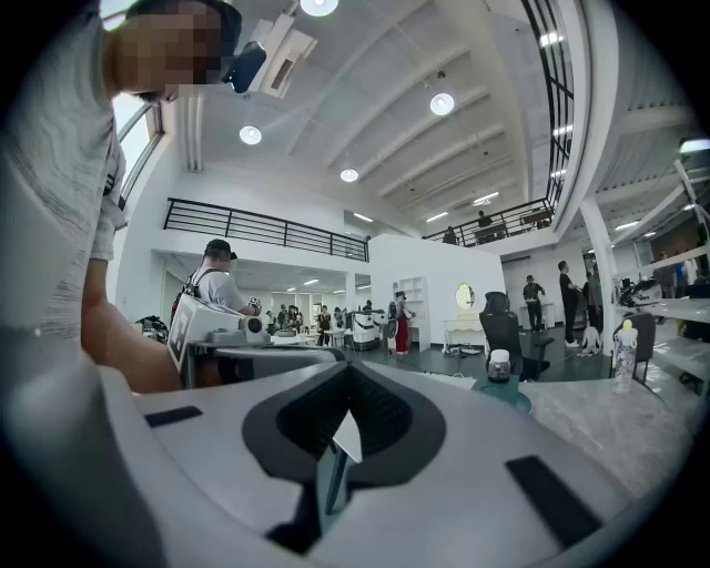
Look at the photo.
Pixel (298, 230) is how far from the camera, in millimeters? about 4449 mm
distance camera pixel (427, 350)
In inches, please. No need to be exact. about 146 in
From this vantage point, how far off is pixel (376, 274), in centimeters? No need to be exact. about 544 cm
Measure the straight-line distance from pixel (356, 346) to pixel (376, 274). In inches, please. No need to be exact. about 95 in
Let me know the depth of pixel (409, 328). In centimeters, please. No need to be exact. about 429 cm
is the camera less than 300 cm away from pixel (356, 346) no
